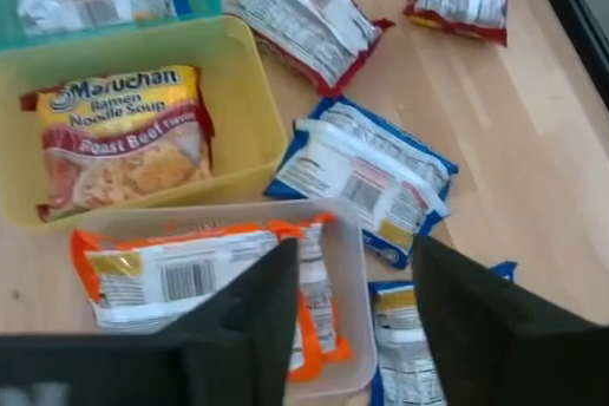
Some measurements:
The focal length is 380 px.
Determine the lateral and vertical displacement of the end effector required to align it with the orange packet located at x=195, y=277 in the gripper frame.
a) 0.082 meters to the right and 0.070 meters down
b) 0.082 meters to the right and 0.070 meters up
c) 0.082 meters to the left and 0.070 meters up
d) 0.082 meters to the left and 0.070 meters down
d

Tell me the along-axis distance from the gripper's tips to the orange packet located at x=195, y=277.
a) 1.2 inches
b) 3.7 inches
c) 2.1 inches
b

